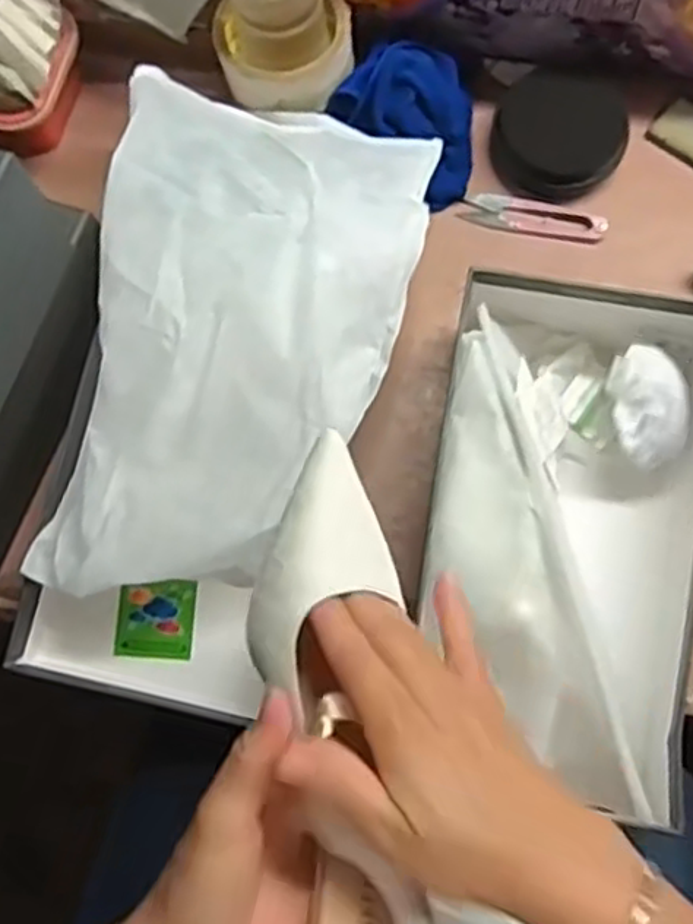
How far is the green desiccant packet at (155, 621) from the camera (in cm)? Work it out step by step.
Edges: (116, 621), (194, 621)
Real span ≈ 5.0 cm
Span in the image = 194 - 116 = 78 px
Focal length ≈ 900 px
Distance = focal length · real span / span in the image = 900 · 5.0 / 78 = 57.7 cm
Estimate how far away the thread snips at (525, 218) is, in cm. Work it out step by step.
Edges: (460, 203), (606, 231)
Real span ≈ 10.6 cm
Span in the image = √((606 - 460)² + (231 - 203)²) = 149 px
Distance = focal length · real span / span in the image = 900 · 10.6 / 149 = 64.0 cm
